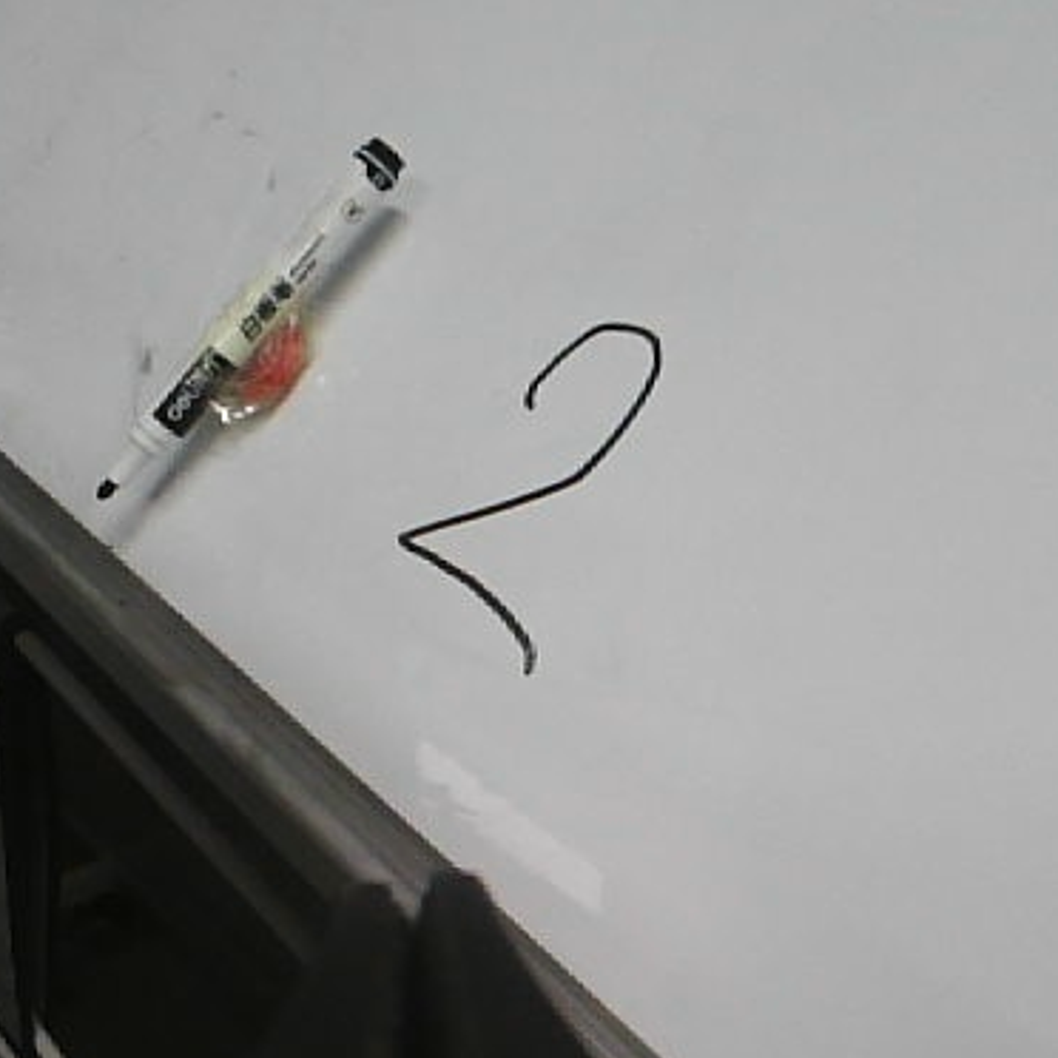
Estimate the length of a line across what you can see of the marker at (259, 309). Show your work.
Real span: about 13.5 cm
Opposite edges: (103, 496), (392, 152)
Span in pixels = sqrt((392 - 103)^2 + (496 - 152)^2) = 449 px
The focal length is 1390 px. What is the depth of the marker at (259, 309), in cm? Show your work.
Distance = focal length * real span / span in pixels = 1390 * 13.5 / 449 = 41.8 cm
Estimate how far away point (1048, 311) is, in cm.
30.6
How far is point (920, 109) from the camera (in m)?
0.343
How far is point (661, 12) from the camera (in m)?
0.402
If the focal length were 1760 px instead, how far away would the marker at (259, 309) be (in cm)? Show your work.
Distance = focal length * real span / span in pixels = 1760 * 13.5 / 449 = 52.9 cm
